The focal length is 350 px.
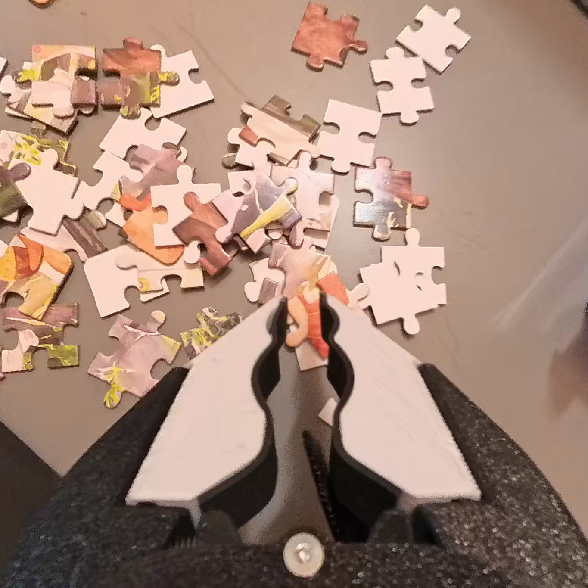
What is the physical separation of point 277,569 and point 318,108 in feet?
0.72

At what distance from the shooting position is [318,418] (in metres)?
0.17

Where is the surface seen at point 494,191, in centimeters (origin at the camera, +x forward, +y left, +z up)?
(20.0, -11.5, 5.7)

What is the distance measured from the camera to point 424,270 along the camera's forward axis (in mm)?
185

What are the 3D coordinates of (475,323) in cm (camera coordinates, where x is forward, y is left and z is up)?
(18.0, -9.8, -1.7)

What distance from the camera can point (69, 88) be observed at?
0.20 meters

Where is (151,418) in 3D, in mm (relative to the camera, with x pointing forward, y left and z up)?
(78, 32, -29)

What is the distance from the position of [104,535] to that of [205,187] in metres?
0.16

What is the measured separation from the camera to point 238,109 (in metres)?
0.21

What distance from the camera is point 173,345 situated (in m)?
0.17

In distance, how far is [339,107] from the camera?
209 millimetres

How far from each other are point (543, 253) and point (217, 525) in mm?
214

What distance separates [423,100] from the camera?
212 millimetres

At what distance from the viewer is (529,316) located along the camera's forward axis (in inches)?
7.16

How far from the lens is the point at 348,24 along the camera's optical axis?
223 millimetres

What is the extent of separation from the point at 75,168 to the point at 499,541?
0.750 ft

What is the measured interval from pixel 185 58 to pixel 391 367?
8.28 inches
